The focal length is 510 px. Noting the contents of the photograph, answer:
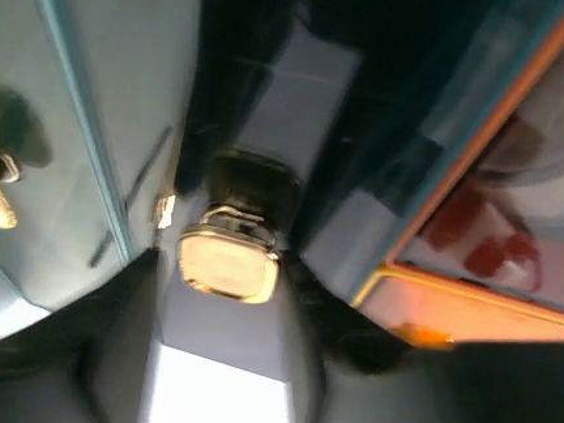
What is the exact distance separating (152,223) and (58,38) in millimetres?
67

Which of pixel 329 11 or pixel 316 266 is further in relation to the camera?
pixel 316 266

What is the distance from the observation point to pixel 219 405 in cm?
27.3

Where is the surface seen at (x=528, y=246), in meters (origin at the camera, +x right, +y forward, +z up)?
(0.056, 0.122, -0.008)

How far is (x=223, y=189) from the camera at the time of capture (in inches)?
5.13

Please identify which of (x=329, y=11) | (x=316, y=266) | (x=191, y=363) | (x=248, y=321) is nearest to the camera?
(x=329, y=11)

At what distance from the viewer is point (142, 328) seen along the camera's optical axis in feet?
0.375

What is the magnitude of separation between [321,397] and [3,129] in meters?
0.112

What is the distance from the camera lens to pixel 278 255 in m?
0.133

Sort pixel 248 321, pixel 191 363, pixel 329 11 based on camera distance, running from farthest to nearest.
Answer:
pixel 191 363 → pixel 248 321 → pixel 329 11

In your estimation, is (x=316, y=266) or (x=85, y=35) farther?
(x=316, y=266)

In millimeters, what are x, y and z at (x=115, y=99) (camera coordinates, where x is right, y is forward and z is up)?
(-37, 112, 25)

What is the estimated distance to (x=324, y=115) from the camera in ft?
0.334

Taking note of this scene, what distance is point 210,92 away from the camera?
0.338ft

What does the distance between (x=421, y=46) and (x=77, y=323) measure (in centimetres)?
7.4

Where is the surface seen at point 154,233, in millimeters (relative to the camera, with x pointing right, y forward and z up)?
(-40, 159, -7)

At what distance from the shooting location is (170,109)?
0.361ft

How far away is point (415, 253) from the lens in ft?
0.445

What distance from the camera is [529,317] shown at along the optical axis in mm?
150

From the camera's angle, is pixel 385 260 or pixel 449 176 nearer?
pixel 449 176

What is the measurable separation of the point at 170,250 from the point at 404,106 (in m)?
0.098

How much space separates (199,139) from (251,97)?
0.020 m

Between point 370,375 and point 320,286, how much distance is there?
0.068 metres
